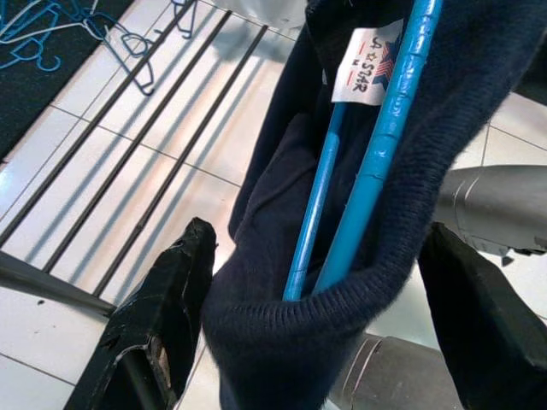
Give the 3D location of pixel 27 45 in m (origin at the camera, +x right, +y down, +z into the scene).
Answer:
(-0.635, -0.408, 0.882)

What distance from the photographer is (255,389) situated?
7.4 centimetres

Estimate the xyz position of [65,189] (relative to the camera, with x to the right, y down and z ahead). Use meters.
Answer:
(-0.487, -0.037, 0.796)

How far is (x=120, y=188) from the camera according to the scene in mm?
822

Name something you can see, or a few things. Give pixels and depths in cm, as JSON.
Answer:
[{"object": "white label", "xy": [367, 67], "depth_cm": 11.9}]

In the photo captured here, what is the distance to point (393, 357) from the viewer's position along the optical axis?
0.30 meters

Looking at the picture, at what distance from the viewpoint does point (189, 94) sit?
0.94 meters

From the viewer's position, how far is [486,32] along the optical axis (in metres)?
0.08

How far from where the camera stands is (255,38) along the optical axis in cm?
103.5

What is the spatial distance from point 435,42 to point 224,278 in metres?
0.08

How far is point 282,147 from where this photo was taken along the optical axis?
139 mm

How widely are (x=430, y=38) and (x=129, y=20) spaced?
1109mm

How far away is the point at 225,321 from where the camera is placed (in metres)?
0.08

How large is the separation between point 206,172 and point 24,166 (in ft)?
1.36

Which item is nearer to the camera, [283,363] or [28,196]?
[283,363]

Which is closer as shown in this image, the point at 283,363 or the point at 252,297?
the point at 283,363

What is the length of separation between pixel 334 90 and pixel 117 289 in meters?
0.77

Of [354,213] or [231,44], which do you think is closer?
[354,213]
